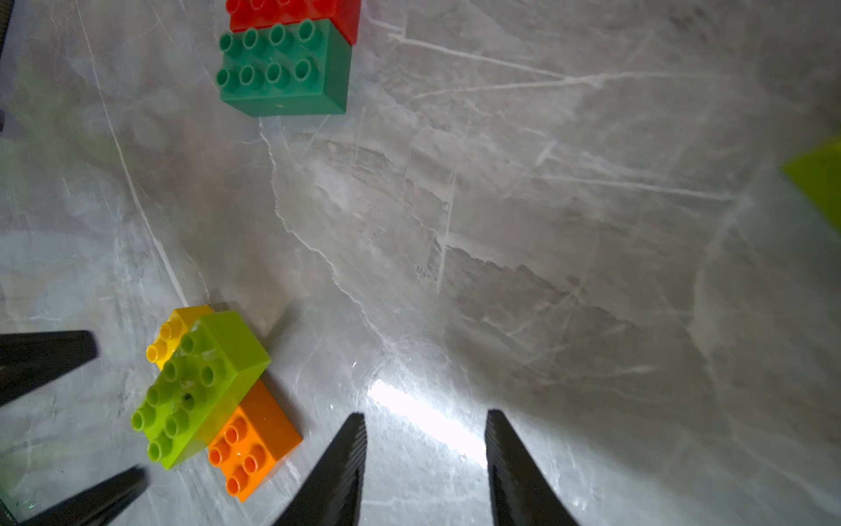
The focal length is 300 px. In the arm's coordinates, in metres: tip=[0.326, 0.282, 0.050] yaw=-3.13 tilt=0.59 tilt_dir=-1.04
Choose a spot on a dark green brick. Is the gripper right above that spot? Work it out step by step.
Dark green brick: at (283, 68)
Where the gripper would land: (448, 386)
Error right in the image ≈ -0.072 m
Error up in the image ≈ 0.135 m
Image right, in the arm's axes = (cos(yaw), sin(yaw)) = (cos(-3.13), sin(-3.13)) = (-1.000, -0.012)
Image up, in the arm's axes = (-sin(yaw), cos(yaw)) = (0.012, -1.000)
Move = error right × image right + error up × image up = -0.072 × (-1.000, -0.012) + 0.135 × (0.012, -1.000) = (0.074, -0.134) m
Goal = tip + move = (0.326, 0.282) + (0.074, -0.134) = (0.400, 0.148) m
Distance to move = √(0.074² + (-0.134)²) = 0.153 m
Lined up (within 0.02 m)? 0.153 ≥ 0.02, so no
